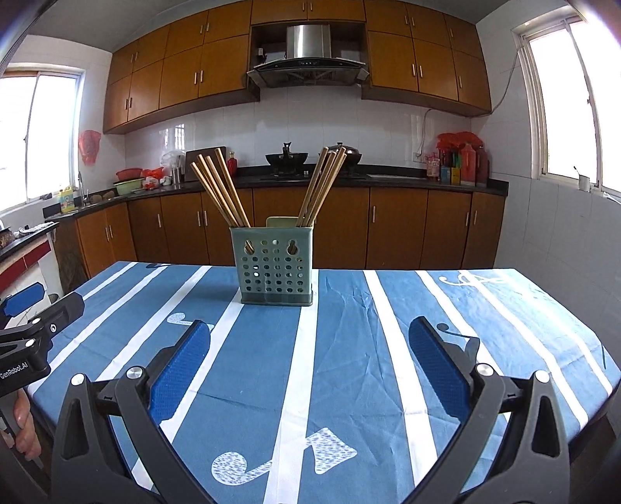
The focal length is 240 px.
Query: How should the perforated green holder @ (274,254) be displaced, using the camera's left/right, up/down and forward/back directions, so that it sits where the chopstick @ (311,182) is? Report lengths in inches.
Result: 2.3 to the right; 3.9 up; 2.7 back
Query: Is the measured width of the perforated green holder @ (274,254) below 2.5 inches? (yes/no)
Result: no
